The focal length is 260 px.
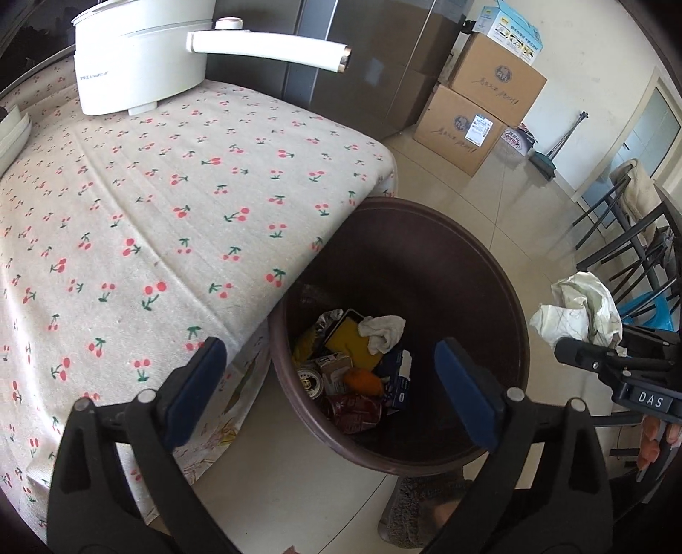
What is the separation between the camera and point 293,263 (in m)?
0.16

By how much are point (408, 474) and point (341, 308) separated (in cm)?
31.6

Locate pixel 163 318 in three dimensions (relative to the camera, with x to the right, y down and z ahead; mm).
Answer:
(-87, 26, 115)

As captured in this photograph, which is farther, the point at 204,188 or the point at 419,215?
the point at 419,215

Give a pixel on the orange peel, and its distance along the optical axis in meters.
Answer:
(362,380), 0.355 meters

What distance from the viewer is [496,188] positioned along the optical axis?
1040 millimetres

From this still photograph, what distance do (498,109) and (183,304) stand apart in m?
1.17

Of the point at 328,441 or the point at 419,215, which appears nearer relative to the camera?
the point at 328,441

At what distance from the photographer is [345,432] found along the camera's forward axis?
0.32 meters

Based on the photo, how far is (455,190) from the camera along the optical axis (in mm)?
877

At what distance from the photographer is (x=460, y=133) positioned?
0.89 metres

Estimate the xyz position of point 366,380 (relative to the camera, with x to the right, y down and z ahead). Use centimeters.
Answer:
(5.3, 16.5, 35.6)

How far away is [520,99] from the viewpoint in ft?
2.17

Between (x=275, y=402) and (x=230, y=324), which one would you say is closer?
(x=230, y=324)

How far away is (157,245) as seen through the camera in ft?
0.45

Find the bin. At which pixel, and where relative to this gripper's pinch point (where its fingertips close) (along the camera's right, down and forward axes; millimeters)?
(489,272), offset (185, -29, 132)

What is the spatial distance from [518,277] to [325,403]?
774 mm

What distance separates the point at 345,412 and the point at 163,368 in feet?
0.94

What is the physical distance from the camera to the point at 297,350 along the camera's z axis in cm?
35.7
